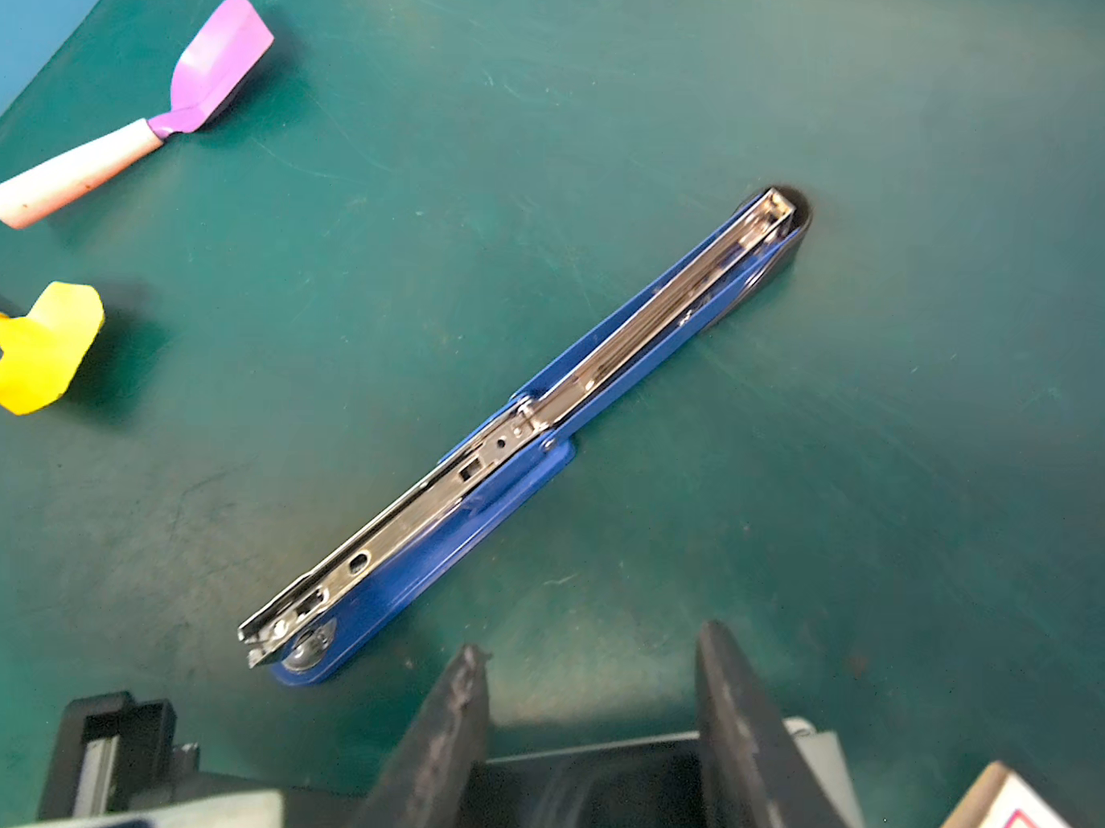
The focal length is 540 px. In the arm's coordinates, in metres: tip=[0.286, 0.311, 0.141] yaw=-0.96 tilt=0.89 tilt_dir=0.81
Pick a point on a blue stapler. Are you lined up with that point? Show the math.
Blue stapler: at (526, 428)
Going straight down, the gripper lands at: (651, 621)
Gap right in the picture ~ -0.043 m
Gap up in the picture ~ 0.068 m
Picture right, in the arm's axes = (cos(yaw), sin(yaw)) = (cos(-0.96), sin(-0.96)) = (0.574, -0.819)
Picture up, in the arm's axes = (-sin(yaw), cos(yaw)) = (0.819, 0.574)
Move = gap right * picture right + gap up * picture up = -0.043 * (0.574, -0.819) + 0.068 * (0.819, 0.574) = (0.031, 0.074) m
New position = tip + move = (0.286, 0.311) + (0.031, 0.074) = (0.317, 0.385) m
Length of the move = sqrt(0.031**2 + 0.074**2) = 0.080 m
Lined up (within 0.02 m)? 0.080 >= 0.02, so no
